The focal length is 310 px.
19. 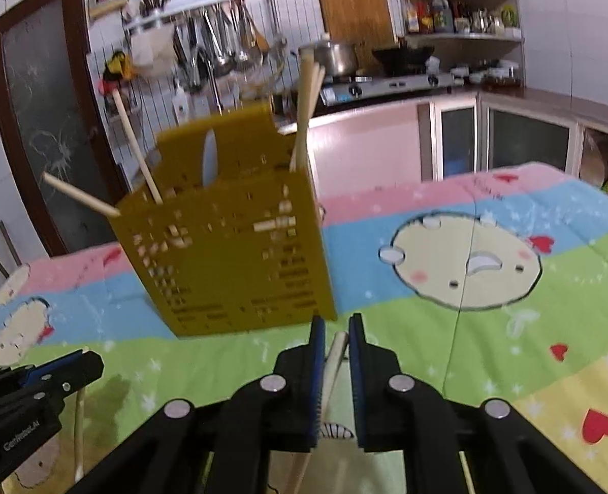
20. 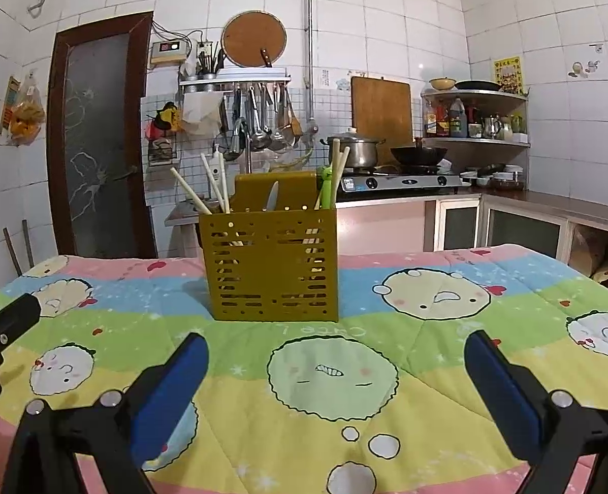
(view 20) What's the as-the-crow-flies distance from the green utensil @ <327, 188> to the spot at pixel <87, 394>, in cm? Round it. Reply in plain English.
35 centimeters or so.
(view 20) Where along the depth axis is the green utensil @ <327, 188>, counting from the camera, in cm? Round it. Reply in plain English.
Its depth is about 37 centimeters.
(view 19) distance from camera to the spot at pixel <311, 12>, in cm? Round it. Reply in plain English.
Maybe 131 centimeters.
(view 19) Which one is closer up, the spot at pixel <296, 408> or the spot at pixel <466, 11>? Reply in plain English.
The nearer one is the spot at pixel <296, 408>.
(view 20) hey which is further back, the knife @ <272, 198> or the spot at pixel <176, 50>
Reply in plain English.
I think the spot at pixel <176, 50>.
